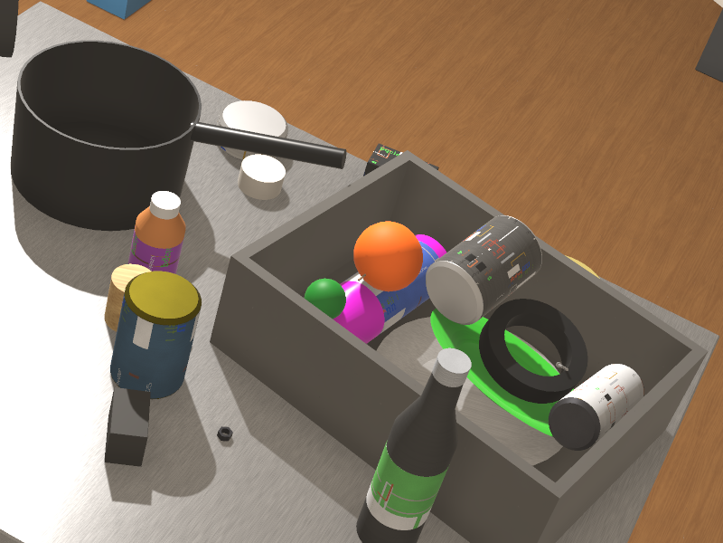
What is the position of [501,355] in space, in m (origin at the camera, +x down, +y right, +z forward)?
(0.084, 0.140, 1.531)

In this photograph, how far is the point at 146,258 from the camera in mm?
1581

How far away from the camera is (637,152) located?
3.596m

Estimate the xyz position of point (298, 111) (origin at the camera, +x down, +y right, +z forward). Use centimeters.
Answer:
(-35.4, -13.9, 338.5)

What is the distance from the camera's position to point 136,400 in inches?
56.52

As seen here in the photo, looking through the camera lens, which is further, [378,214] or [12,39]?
[378,214]

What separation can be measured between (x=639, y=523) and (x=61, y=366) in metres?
1.470

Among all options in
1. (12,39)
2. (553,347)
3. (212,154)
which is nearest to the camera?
(12,39)

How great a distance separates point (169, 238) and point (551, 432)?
435 millimetres

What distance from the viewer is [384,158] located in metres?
1.804

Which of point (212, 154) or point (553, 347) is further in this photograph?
point (212, 154)

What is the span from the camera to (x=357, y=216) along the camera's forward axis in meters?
1.669

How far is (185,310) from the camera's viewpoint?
1.442 meters

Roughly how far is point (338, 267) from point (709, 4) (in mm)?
2832

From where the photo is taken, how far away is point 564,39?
3913mm

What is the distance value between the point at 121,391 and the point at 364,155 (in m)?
1.932

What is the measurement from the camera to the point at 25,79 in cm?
167.7
